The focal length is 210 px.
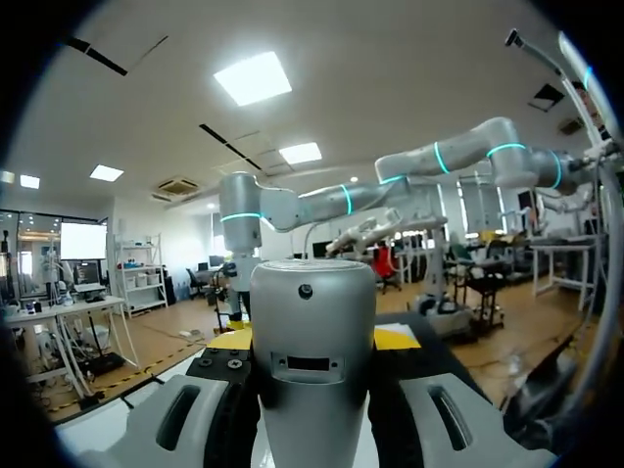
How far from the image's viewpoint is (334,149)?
3.275m

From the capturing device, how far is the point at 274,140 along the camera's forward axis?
278.4 centimetres

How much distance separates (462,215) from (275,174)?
4384 millimetres

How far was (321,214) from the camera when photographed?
58.2cm

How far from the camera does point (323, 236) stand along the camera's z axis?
4.824 meters

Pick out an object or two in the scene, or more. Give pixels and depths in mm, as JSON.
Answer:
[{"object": "probe", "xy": [312, 333], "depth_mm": 66}]

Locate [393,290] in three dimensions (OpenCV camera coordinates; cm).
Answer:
(165.4, 114.2, 389.1)

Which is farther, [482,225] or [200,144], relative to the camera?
[482,225]

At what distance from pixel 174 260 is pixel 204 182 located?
2.264m

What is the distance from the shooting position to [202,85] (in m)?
1.404

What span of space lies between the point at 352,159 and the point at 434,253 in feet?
8.010

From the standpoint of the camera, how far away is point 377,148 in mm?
3265

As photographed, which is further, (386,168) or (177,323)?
(177,323)

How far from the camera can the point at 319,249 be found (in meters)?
4.551

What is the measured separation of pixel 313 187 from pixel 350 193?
13.994ft

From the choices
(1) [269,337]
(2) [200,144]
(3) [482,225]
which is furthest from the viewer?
(3) [482,225]

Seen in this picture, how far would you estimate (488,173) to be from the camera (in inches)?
129.25

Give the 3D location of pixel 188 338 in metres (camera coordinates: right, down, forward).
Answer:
(-1.687, 1.393, 2.188)
